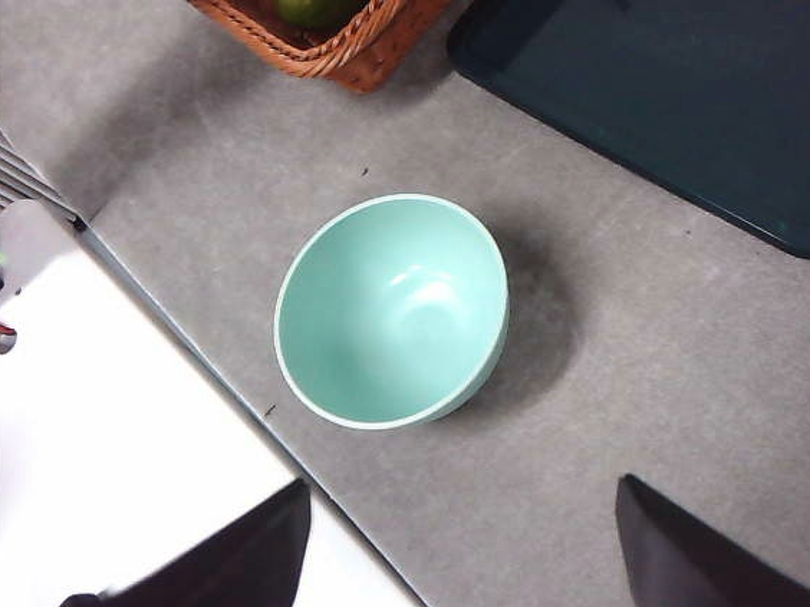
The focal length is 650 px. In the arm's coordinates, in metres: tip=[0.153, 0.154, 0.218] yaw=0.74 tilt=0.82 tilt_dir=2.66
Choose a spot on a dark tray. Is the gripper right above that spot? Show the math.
Dark tray: at (737, 101)
Where the gripper would land: (606, 562)
Error right in the picture ~ 0.086 m
Error up in the picture ~ 0.226 m
Picture right, in the arm's axes = (cos(yaw), sin(yaw)) = (cos(0.74), sin(0.74)) = (0.738, 0.674)
Picture up, in the arm's axes = (-sin(yaw), cos(yaw)) = (-0.674, 0.738)
Move = error right * picture right + error up * picture up = 0.086 * (0.738, 0.674) + 0.226 * (-0.674, 0.738) = (-0.089, 0.225) m
Target = tip + move = (0.153, 0.154) + (-0.089, 0.225) = (0.064, 0.379) m
Distance to move = sqrt((-0.089)**2 + 0.225**2) = 0.242 m
Lined up (within 0.02 m)? 0.242 >= 0.02, so no
